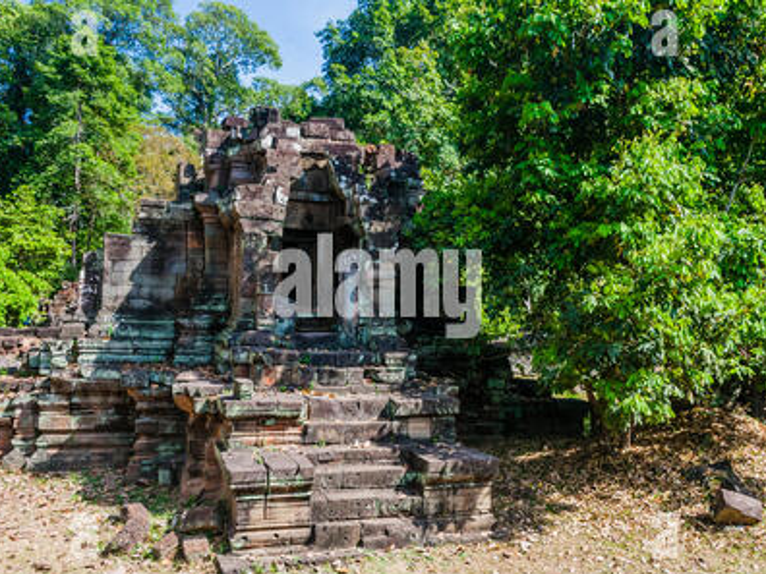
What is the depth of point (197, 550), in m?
5.475
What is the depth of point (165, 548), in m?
5.586
